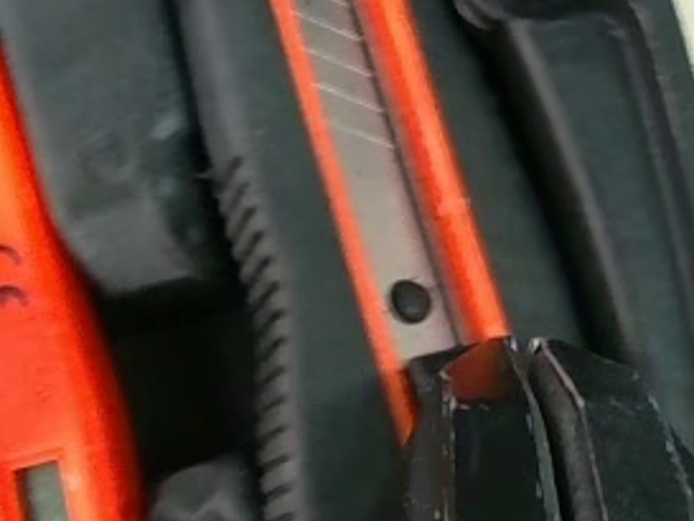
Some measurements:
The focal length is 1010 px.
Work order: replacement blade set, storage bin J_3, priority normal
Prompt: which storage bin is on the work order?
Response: The storage bin is J_3.

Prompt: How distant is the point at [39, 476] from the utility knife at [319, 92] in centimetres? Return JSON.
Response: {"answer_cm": 5.0}

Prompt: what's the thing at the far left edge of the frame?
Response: It's a bright orange plastic-looking item with curved sides, only partly in view.

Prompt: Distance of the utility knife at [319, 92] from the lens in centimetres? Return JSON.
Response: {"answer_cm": 11.1}

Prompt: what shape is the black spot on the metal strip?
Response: Round, roughly circular

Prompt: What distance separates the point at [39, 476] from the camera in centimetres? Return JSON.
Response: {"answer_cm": 10.8}

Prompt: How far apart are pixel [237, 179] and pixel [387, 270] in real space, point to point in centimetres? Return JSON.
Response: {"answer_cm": 1.9}

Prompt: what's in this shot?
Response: A close-up of a dark molded tool tray holding an orange-edged utility knife and another orange item, with dark gripper jaws at the bottom.

